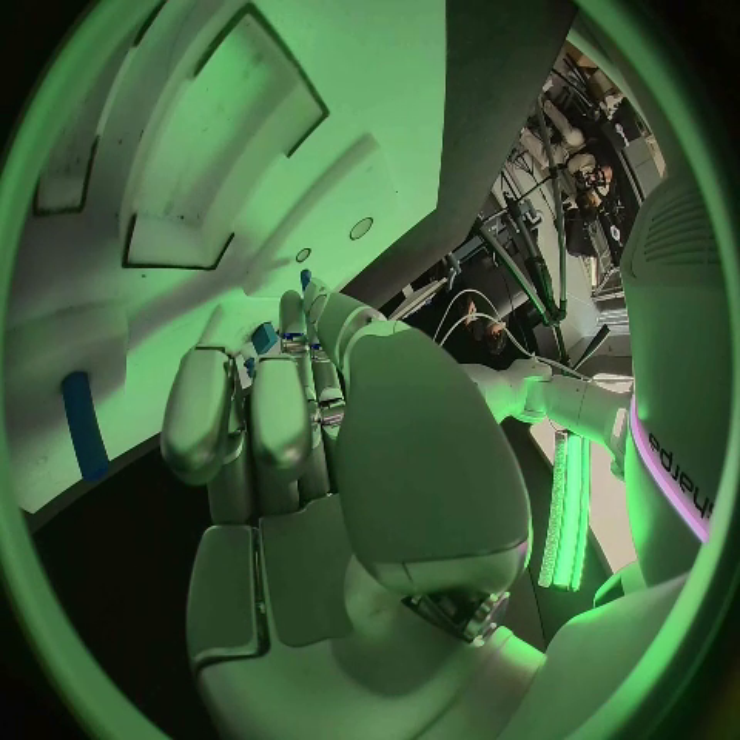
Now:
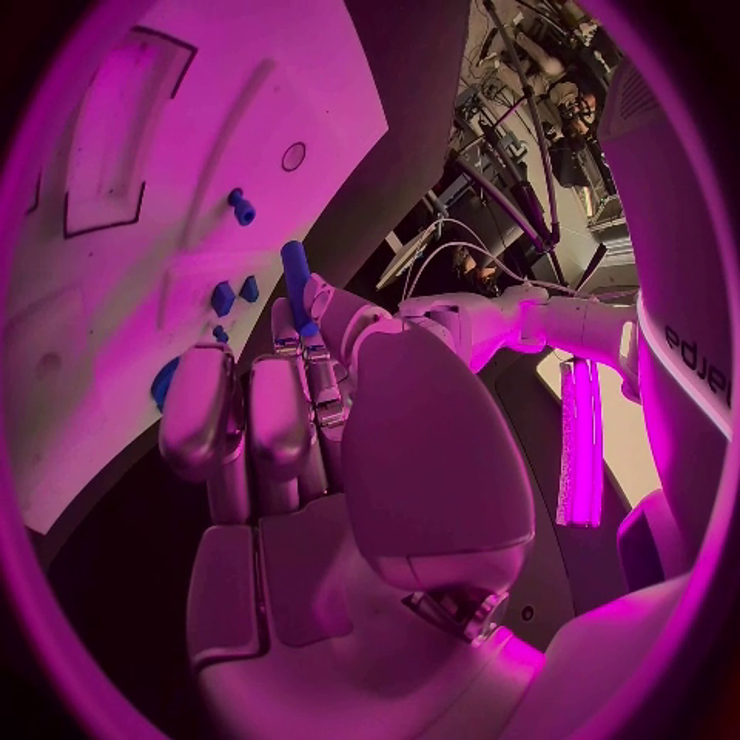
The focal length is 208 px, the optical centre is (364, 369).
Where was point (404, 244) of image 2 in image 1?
[415, 291]
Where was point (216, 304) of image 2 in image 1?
[257, 342]
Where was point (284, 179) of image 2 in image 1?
[347, 246]
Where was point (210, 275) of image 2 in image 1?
[259, 315]
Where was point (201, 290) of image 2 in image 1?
[246, 327]
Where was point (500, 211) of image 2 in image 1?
[511, 278]
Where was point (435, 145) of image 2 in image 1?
[466, 218]
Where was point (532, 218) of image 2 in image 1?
[542, 293]
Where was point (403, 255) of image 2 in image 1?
[412, 301]
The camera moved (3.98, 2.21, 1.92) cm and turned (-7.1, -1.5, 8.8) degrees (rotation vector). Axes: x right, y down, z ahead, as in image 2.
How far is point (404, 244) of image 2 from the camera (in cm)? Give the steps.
Match in image 1: (415, 291)
Lens distortion: too large to triangulate
Estimated depth ≈ 143.1 cm
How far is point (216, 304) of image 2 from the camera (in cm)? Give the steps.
Match in image 1: (257, 342)
Lens distortion: too large to triangulate
Estimated depth ≈ 16.6 cm
